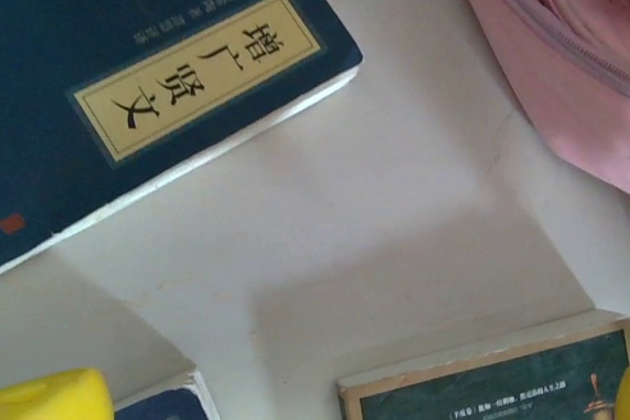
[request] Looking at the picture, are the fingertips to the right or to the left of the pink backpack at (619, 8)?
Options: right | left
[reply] left
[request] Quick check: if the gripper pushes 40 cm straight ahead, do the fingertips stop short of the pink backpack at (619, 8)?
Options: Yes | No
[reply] No
